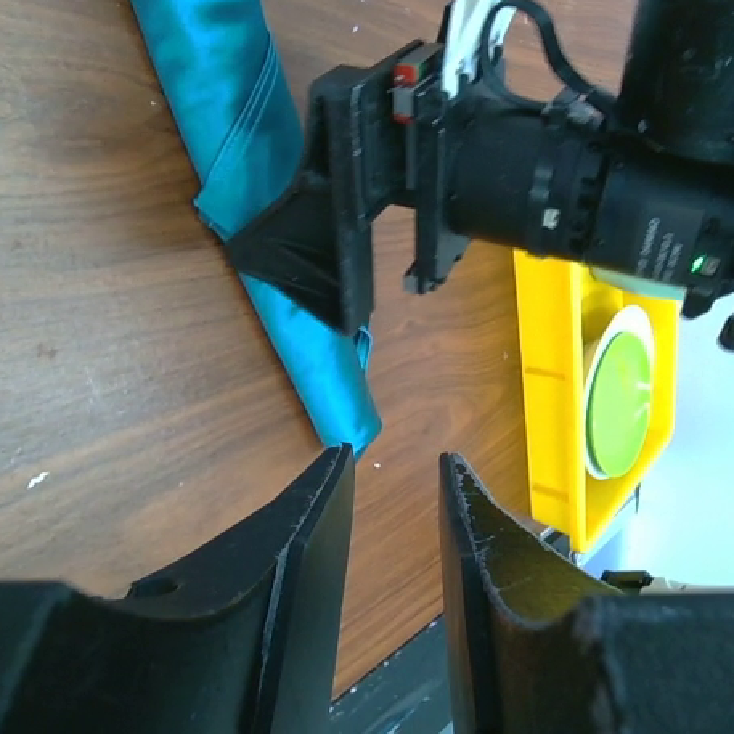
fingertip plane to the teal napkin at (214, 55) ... 0.189 metres
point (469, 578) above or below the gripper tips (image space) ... below
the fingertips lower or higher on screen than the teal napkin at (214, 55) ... lower
